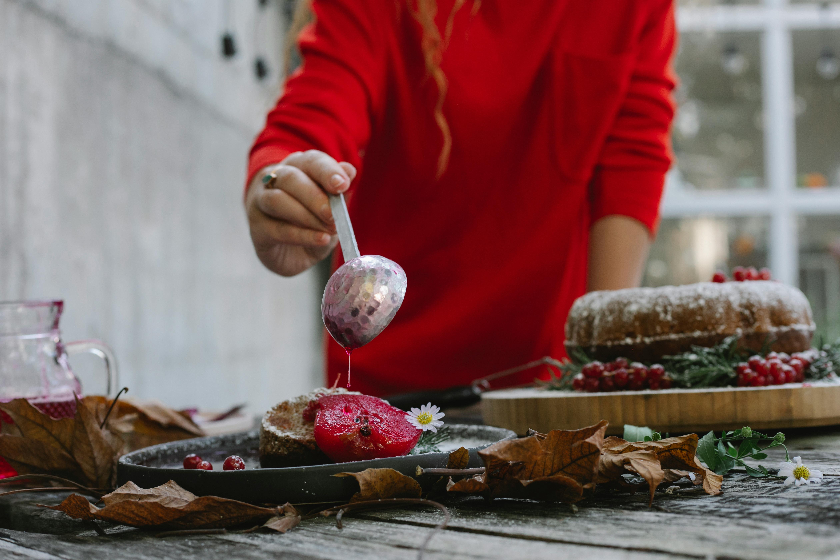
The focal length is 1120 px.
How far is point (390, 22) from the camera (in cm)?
151.9
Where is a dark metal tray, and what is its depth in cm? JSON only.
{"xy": [281, 478], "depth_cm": 71.4}
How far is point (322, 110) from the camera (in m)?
1.381
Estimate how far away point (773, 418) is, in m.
0.967
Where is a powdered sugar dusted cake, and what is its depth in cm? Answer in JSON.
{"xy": [689, 319], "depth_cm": 112.0}
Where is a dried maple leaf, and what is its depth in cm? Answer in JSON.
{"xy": [166, 508], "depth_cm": 68.9}
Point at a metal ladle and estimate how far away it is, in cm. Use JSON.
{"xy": [359, 288], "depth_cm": 85.7}
